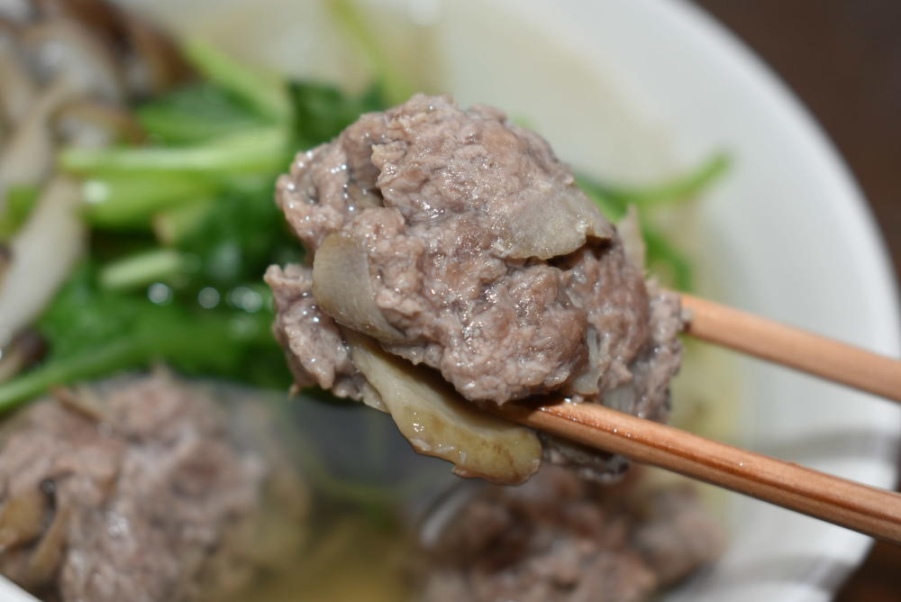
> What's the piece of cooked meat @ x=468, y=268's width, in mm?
36 mm
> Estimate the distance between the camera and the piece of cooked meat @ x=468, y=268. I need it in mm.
141 mm
